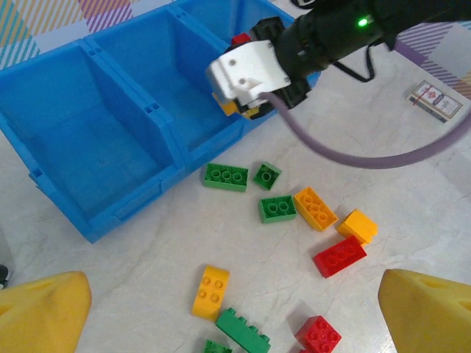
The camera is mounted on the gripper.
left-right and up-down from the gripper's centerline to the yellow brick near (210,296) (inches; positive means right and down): (-1.0, 8.2)
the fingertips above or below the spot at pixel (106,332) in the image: above
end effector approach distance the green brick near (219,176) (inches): 12.5
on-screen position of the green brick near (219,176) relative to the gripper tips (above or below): above
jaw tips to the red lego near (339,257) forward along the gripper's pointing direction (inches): 9.1
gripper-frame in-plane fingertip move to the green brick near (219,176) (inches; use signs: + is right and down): (-0.7, 4.5)
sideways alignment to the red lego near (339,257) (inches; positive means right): 5.7
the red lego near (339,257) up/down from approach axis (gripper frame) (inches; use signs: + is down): 7.6
